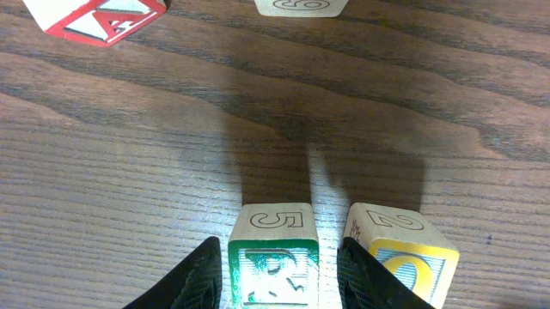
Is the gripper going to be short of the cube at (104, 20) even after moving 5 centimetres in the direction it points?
no
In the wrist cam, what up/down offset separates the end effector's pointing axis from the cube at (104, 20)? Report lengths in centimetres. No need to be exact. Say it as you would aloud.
seven centimetres up
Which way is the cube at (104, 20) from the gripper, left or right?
left
